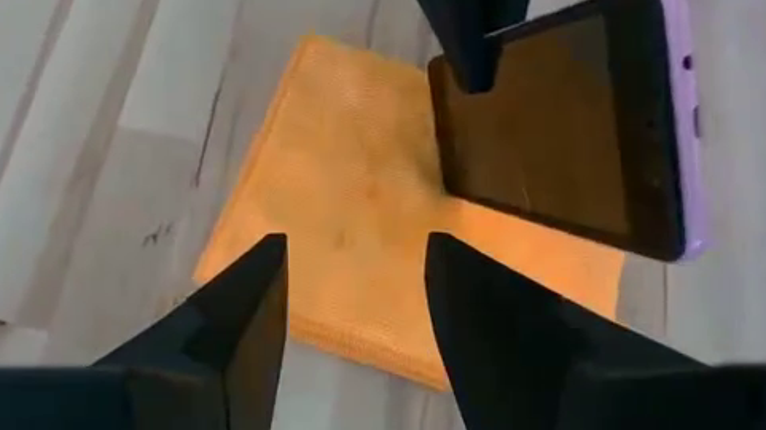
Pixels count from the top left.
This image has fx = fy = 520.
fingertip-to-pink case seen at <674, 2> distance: 10.5 cm
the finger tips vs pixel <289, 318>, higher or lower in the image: higher
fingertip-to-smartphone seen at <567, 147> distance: 10.3 cm
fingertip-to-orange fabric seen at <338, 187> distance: 16.1 cm
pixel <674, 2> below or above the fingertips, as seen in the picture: above
